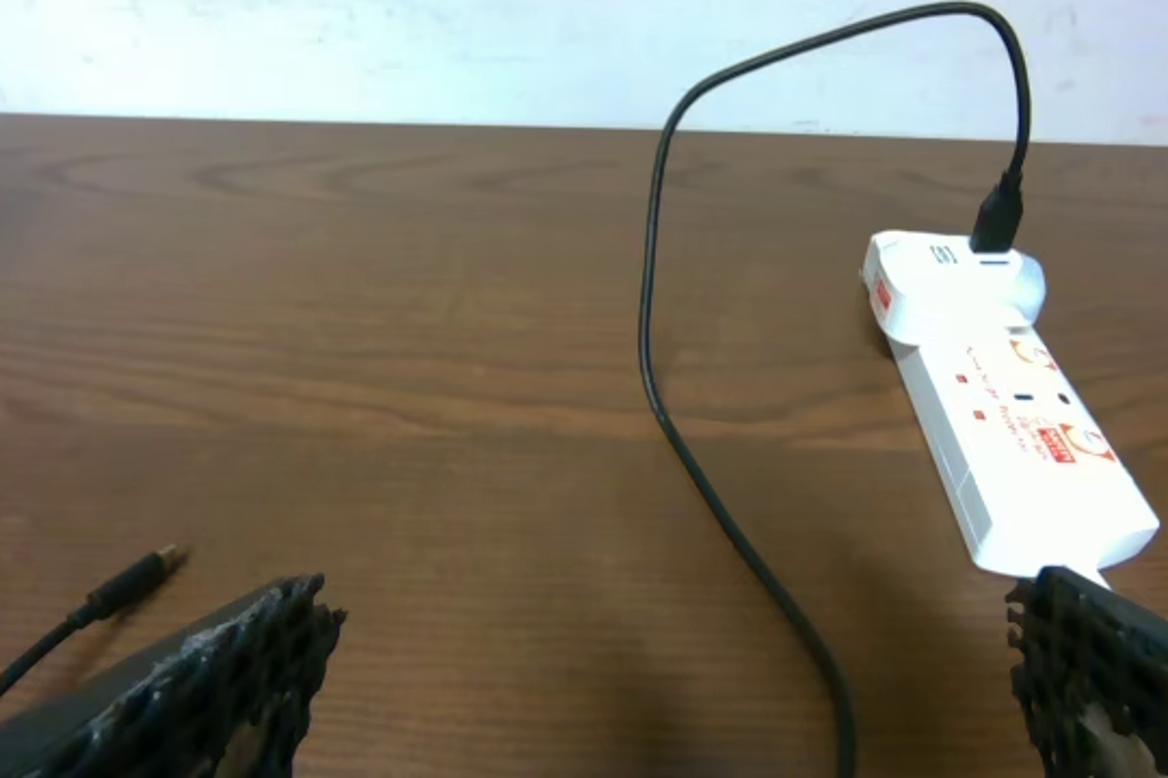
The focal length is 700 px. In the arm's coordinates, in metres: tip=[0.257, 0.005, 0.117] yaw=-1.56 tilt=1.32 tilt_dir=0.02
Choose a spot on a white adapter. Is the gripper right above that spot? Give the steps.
White adapter: pixel (1050, 508)
Spot straight below the gripper: below the image
Error right in the image ≈ 0.130 m
Error up in the image ≈ 0.107 m
Image right, in the arm's axes = (cos(yaw), sin(yaw)) = (cos(-1.56), sin(-1.56)) = (0.011, -1.000)
Image up, in the arm's axes = (-sin(yaw), cos(yaw)) = (1.000, 0.011)
Move = error right × image right + error up × image up = 0.130 × (0.011, -1.000) + 0.107 × (1.000, 0.011) = (0.108, -0.129) m
New position = tip + move = (0.257, 0.005) + (0.108, -0.129) = (0.365, -0.124) m
Length of the move = √(0.108² + (-0.129)²) = 0.168 m
Lined up (within 0.02 m)? 0.168 ≥ 0.02, so no
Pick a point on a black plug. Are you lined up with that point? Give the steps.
Black plug: pixel (1002, 206)
Spot straight below the gripper: below the image
Error right in the image ≈ 0.144 m
Error up in the image ≈ 0.230 m
Image right, in the arm's axes = (cos(yaw), sin(yaw)) = (cos(-1.56), sin(-1.56)) = (0.011, -1.000)
Image up, in the arm's axes = (-sin(yaw), cos(yaw)) = (1.000, 0.011)
Move = error right × image right + error up × image up = 0.144 × (0.011, -1.000) + 0.230 × (1.000, 0.011) = (0.232, -0.141) m
New position = tip + move = (0.257, 0.005) + (0.232, -0.141) = (0.489, -0.136) m
Length of the move = √(0.232² + (-0.141)²) = 0.271 m
Lined up (within 0.02 m)? 0.271 ≥ 0.02, so no
